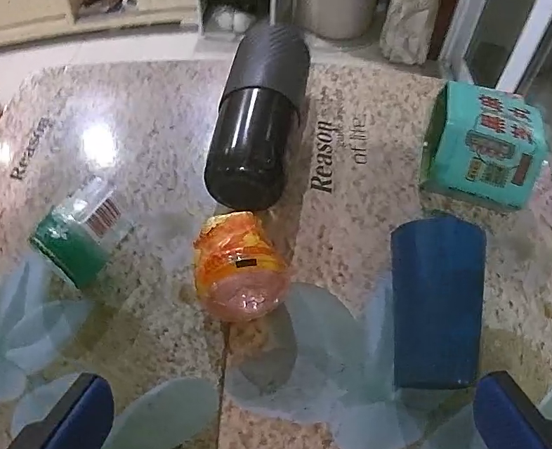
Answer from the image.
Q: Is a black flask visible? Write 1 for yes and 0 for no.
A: 1
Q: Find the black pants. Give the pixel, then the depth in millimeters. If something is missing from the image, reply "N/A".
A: N/A
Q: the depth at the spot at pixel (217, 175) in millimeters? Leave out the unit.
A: 337
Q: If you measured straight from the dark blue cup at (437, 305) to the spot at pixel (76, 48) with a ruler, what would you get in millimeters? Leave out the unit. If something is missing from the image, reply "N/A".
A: 1966
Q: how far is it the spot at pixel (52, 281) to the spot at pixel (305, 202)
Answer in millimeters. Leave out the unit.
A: 240
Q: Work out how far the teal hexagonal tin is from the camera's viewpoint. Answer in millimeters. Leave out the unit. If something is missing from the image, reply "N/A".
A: 316
